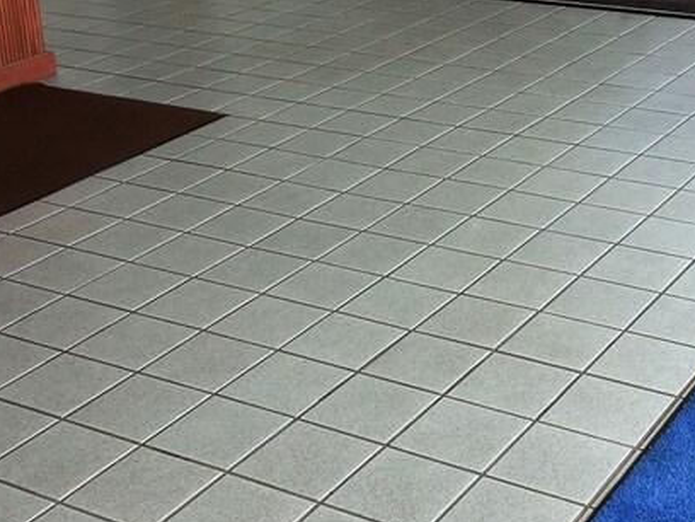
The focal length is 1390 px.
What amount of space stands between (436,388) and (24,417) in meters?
0.83

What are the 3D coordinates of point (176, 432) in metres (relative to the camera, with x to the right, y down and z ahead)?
(-0.33, 0.33, 2.80)

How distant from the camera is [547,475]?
2562mm

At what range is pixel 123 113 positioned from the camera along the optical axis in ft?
15.7

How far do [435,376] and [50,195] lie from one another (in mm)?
1636

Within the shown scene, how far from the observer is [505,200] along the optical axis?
12.6 feet

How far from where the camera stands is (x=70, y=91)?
16.7ft

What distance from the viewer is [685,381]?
284 cm

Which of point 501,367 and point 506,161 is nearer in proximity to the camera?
point 501,367

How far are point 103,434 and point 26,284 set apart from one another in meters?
0.83

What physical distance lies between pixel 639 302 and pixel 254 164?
148cm

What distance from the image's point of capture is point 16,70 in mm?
5176

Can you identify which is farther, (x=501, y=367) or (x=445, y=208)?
(x=445, y=208)

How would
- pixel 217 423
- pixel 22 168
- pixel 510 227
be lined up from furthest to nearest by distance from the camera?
1. pixel 22 168
2. pixel 510 227
3. pixel 217 423

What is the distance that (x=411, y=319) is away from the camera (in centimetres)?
318

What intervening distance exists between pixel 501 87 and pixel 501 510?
2.59 m

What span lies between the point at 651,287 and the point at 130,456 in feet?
4.19

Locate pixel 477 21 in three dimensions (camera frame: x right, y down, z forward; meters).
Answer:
(0.54, -1.00, 5.73)

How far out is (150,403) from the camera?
2919mm

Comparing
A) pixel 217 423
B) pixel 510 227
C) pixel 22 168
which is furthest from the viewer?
pixel 22 168

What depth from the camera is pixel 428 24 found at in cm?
572

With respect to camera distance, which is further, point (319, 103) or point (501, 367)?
point (319, 103)

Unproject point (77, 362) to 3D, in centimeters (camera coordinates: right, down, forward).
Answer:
(-58, 22, 311)
